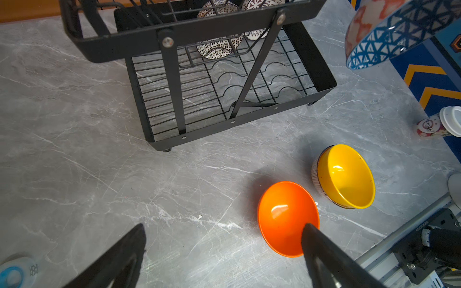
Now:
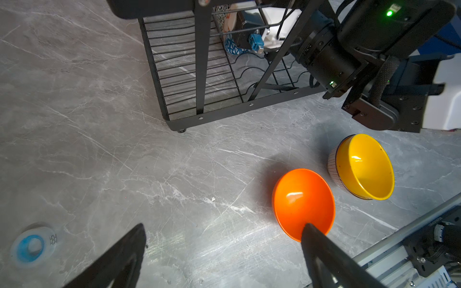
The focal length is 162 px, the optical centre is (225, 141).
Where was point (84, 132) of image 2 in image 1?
[69, 156]
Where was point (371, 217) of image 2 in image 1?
[358, 226]
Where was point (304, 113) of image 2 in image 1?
[287, 126]
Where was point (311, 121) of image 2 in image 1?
[294, 134]
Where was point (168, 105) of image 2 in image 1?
[153, 126]
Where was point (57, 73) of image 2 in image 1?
[43, 100]
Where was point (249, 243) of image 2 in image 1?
[237, 260]
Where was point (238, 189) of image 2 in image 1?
[225, 205]
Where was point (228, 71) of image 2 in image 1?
[212, 90]
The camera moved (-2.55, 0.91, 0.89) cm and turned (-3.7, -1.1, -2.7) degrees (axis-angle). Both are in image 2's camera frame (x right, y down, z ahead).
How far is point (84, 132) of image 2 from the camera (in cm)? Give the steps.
Same point in image 1: (69, 156)
Lens distortion: small
Corrected for the turn = (69, 156) rotated by (3.7, 1.1, 2.7) degrees = (75, 138)
Disparity in x = 75 - 84 = -9 px, too small to triangulate
Depth by eye ~ 29.4 cm
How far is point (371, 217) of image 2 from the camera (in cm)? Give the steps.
Same point in image 1: (358, 226)
Lens distortion: small, but non-square pixels can throw off triangulation
Depth by eye ~ 34.5 cm
